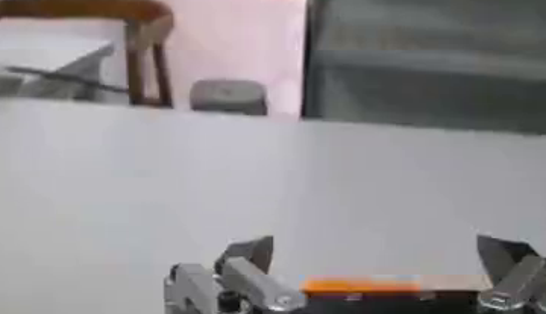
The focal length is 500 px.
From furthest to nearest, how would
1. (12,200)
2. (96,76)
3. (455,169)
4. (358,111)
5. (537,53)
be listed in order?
1. (358,111)
2. (537,53)
3. (96,76)
4. (455,169)
5. (12,200)

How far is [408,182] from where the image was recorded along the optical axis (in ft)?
1.587

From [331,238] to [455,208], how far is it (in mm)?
127

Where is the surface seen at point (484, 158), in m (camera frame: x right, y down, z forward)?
(0.239, 0.002, 0.538)

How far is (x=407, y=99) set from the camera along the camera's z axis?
5.367 feet

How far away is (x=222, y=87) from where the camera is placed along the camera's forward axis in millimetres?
1760

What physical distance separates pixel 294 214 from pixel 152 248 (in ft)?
0.379

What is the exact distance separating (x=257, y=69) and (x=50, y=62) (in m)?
1.154

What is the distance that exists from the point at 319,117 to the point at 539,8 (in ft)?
2.653

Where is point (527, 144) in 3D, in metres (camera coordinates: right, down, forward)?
(0.312, -0.014, 0.577)

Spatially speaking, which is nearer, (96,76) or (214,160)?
(214,160)

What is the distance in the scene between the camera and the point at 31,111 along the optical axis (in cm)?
63.8

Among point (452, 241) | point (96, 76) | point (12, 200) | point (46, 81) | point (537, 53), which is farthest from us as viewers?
point (537, 53)

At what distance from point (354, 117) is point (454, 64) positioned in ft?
1.637

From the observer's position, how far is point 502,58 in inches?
50.14

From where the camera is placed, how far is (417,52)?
4.185ft

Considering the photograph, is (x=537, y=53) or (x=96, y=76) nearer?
(x=96, y=76)

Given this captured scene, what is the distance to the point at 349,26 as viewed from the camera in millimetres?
1520

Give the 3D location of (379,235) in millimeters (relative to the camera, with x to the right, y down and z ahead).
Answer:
(87, 64, 401)

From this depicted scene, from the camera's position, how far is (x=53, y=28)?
1885 mm

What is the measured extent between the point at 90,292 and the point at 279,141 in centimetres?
27.9

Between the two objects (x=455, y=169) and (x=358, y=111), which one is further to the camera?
(x=358, y=111)

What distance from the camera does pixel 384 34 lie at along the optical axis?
1433 millimetres
